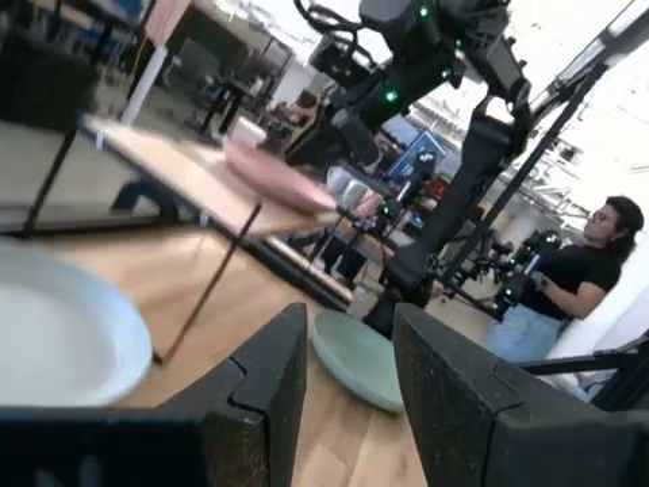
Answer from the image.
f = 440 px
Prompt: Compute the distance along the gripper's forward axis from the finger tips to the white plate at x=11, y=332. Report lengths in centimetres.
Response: 20.2 centimetres

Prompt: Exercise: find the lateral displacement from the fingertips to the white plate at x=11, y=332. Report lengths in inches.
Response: 9.9 inches to the left

